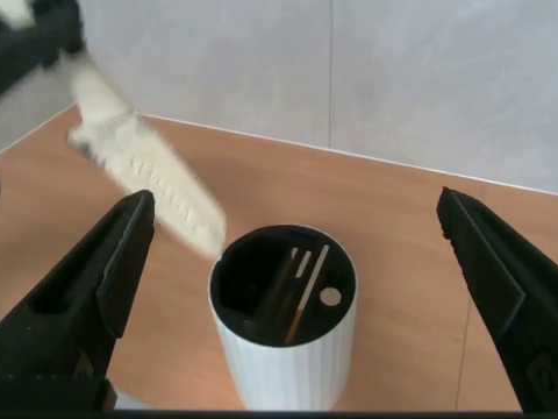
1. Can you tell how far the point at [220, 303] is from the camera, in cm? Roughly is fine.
37 cm
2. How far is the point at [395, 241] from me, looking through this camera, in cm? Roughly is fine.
67 cm
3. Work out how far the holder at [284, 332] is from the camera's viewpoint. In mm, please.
347 mm
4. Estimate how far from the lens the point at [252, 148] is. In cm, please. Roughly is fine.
88 cm
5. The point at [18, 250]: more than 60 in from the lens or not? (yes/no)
no
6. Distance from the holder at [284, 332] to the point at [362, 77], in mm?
515 mm
